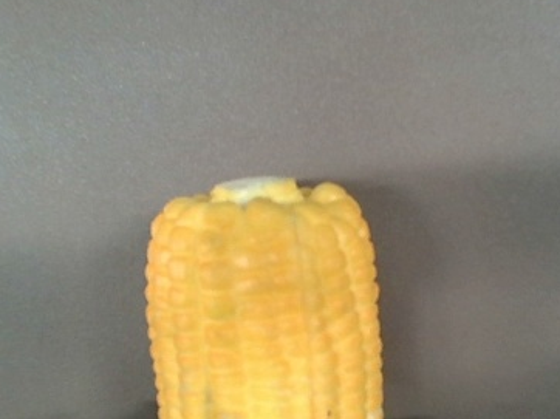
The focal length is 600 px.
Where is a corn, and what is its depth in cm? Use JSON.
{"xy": [262, 274], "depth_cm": 11.7}
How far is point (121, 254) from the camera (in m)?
0.16
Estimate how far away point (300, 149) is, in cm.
15.5
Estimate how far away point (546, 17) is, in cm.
14.9
